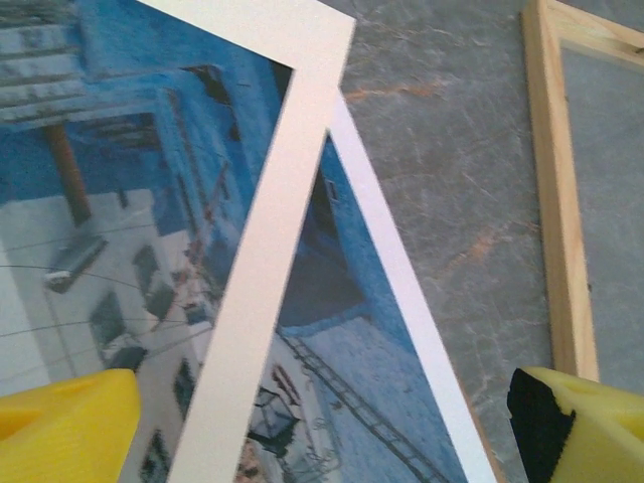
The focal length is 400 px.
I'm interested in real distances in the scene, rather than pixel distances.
The spot at (22,292) lies at a distance from the spot at (268,378) of about 10.2 centimetres.
In this image, the depth of the spot at (87,254) is roughly 16.0 centimetres.
Of the spot at (96,138) and the spot at (608,77), the camera is closer to the spot at (96,138).
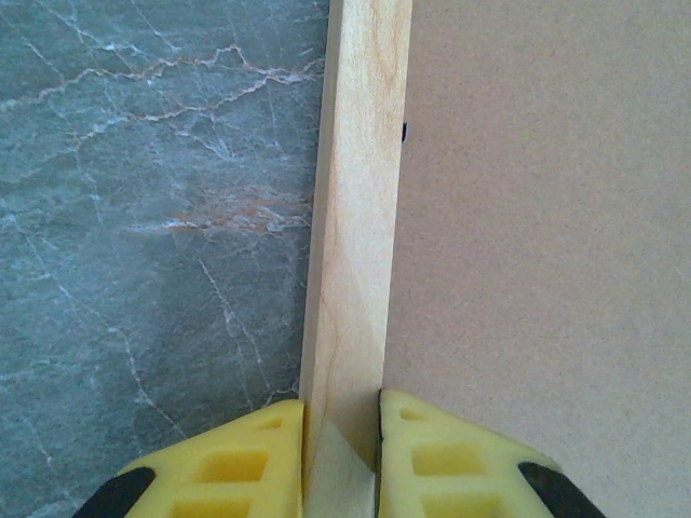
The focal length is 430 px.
The spot at (674,172) lies at a distance from the spot at (619,27) of about 4.8 centimetres.
In this image, the depth of the spot at (178,310) is roughly 9.2 centimetres.
Of the spot at (619,27) and the spot at (52,424), the camera is closer to the spot at (52,424).
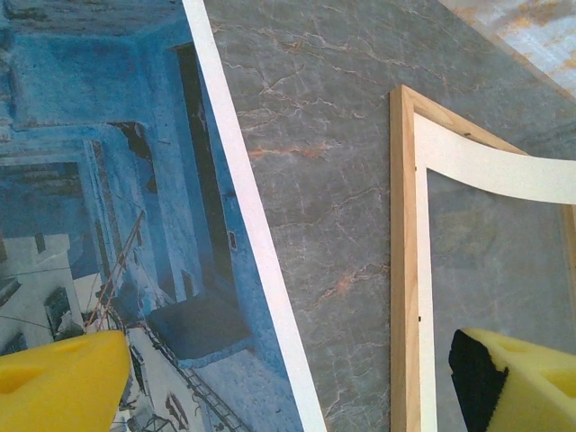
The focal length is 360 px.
The spot at (407,263) lies at a distance from the spot at (101,364) of about 23.9 centimetres.
In this image, the depth of the spot at (407,263) is roughly 27.7 centimetres.
Of the spot at (101,364) and the spot at (29,177), the camera is closer to the spot at (101,364).
